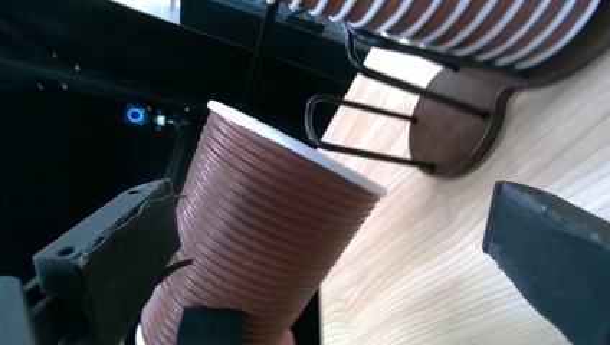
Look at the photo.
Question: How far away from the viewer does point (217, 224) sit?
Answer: 4.6 inches.

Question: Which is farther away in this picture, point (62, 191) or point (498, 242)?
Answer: Point (62, 191).

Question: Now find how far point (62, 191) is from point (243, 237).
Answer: 68.1 inches.

